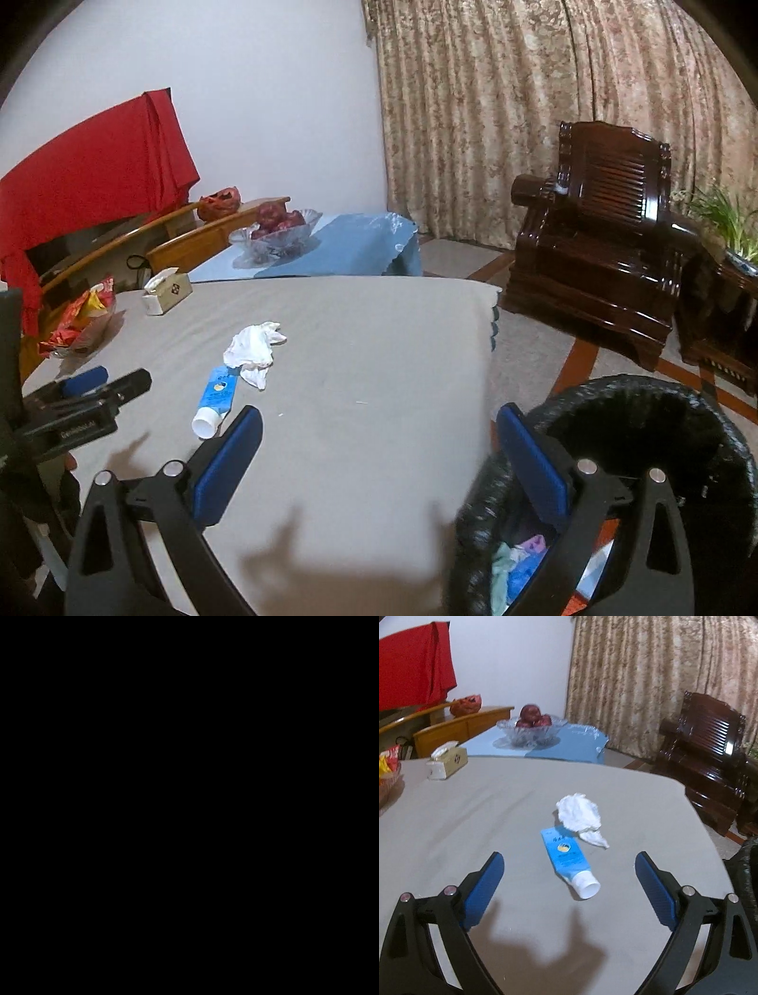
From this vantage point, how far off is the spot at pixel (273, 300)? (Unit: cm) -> 51.8
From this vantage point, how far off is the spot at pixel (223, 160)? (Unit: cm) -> 139.0
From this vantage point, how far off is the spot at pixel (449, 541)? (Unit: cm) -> 16.2
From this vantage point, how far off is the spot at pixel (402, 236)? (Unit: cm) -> 98.5
